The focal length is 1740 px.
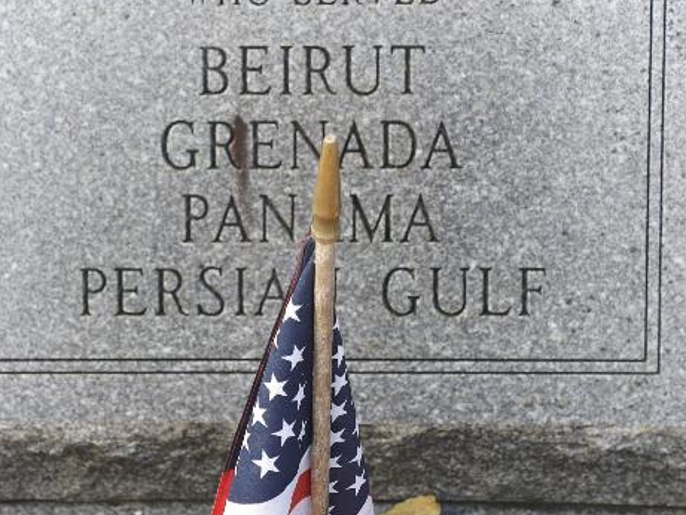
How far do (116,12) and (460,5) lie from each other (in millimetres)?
552

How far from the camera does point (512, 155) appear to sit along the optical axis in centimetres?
283

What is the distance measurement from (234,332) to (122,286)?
199 millimetres

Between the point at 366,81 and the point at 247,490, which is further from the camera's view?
the point at 366,81

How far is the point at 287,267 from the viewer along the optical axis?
9.46 feet

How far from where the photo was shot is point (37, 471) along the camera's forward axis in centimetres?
291

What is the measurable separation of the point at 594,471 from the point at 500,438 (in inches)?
6.7

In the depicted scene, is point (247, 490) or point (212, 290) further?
point (212, 290)

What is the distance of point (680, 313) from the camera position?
2861 mm

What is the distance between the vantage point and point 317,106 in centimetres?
283

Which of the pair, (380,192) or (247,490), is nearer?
(247,490)

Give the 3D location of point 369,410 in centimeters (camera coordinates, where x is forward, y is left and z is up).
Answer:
(288, -4, -25)

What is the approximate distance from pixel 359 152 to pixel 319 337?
2.24 feet

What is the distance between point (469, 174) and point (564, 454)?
489 millimetres

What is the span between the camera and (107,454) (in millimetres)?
2895

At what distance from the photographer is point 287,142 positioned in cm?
284

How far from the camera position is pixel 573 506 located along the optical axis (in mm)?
2948

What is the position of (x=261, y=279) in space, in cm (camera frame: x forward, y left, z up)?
(287, 13, -4)

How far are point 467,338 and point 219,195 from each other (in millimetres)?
470

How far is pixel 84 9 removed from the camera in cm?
278

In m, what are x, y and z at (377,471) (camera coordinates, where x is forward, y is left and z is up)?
(2.94, -0.06, -0.36)
